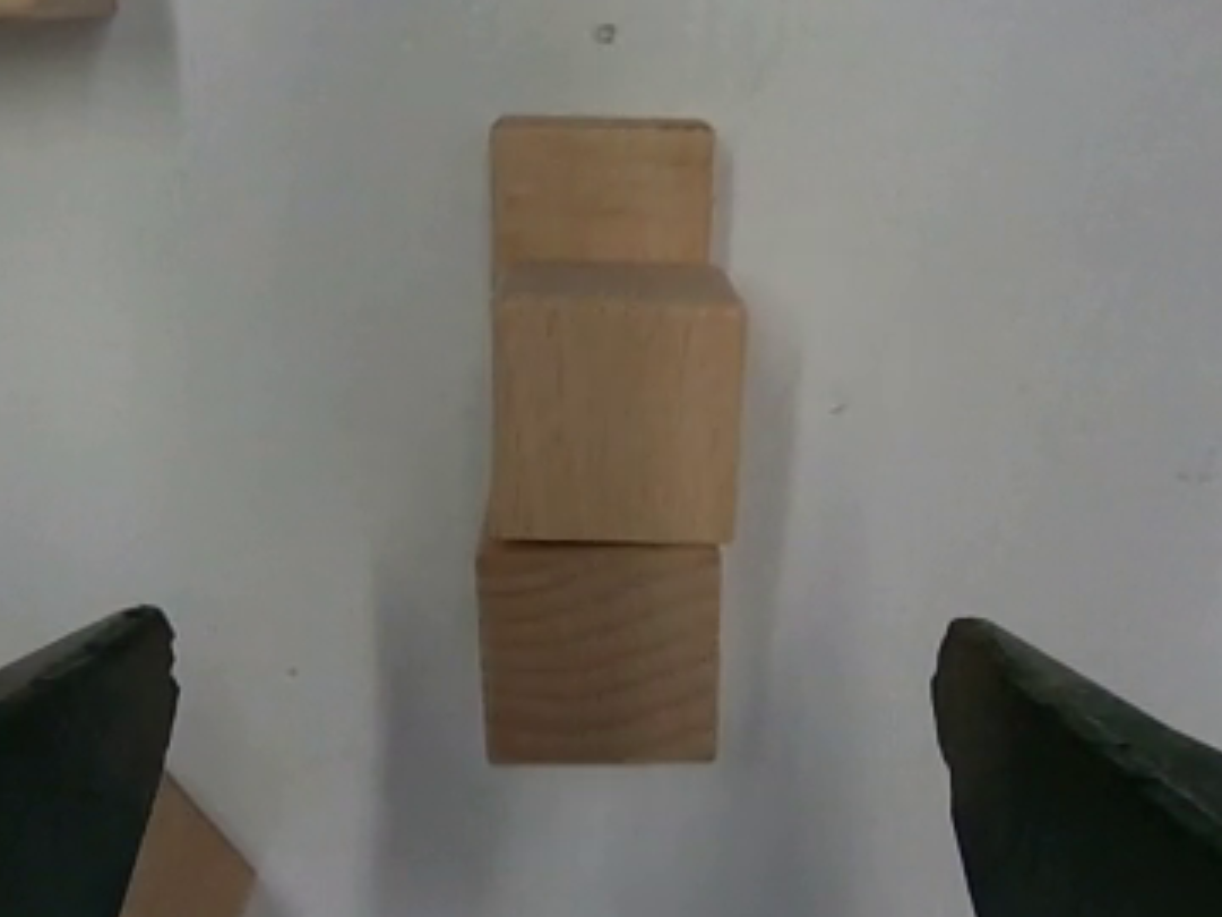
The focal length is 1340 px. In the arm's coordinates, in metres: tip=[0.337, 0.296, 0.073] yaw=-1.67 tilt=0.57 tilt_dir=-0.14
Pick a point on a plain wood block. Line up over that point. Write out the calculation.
Plain wood block: at (595, 636)
Spot straight below the gripper: (552, 590)
Gap right in the picture ~ 0.006 m
Gap up in the picture ~ -0.006 m
Picture right, in the arm's axes = (cos(yaw), sin(yaw)) = (cos(-1.67), sin(-1.67)) = (-0.099, -0.995)
Picture up, in the arm's axes = (-sin(yaw), cos(yaw)) = (0.995, -0.099)
Move = gap right * picture right + gap up * picture up = 0.006 * (-0.099, -0.995) + (-0.006) * (0.995, -0.099) = (-0.007, -0.005) m
New position = tip + move = (0.337, 0.296) + (-0.007, -0.005) = (0.330, 0.291) m
Distance to move = sqrt((-0.007)**2 + (-0.005)**2) = 0.009 m
Lined up before moving (within 0.02 m)? 0.009 < 0.02, so yes
